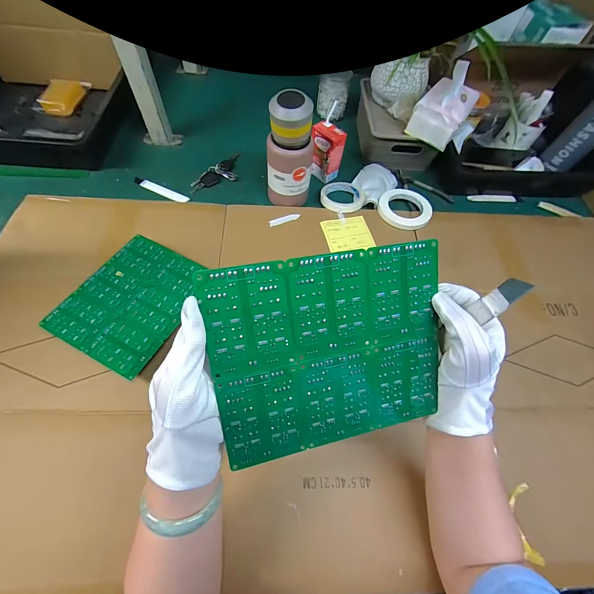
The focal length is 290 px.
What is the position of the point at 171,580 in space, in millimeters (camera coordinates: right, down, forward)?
(-111, 250, 253)

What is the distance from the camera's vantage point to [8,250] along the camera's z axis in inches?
19.39

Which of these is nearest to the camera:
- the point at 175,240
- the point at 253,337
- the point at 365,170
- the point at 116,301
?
the point at 253,337

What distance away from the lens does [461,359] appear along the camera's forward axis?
0.815ft

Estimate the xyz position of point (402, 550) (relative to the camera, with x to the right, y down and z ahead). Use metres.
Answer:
(0.129, 0.310, 0.350)

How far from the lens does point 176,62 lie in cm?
83.9

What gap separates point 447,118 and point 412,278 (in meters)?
0.492

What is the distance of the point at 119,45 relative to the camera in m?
0.530

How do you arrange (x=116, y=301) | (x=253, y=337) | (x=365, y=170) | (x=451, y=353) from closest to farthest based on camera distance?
(x=253, y=337) → (x=451, y=353) → (x=116, y=301) → (x=365, y=170)

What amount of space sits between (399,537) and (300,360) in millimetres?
297

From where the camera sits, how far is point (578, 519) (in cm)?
40.7

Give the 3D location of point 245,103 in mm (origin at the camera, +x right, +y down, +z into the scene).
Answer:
(-142, -530, 788)

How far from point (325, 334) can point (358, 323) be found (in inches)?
1.26

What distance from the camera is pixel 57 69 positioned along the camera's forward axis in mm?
780

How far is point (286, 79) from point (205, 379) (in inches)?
32.47

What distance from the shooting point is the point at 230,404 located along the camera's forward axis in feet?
0.777

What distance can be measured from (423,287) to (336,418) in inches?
5.71

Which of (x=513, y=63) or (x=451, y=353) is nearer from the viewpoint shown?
(x=451, y=353)

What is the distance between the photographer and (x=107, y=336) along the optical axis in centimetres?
42.8

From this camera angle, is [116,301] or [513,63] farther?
[513,63]

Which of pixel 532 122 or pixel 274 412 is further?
pixel 532 122

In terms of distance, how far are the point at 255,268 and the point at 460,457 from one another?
272mm

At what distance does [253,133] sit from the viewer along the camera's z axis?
0.741 metres
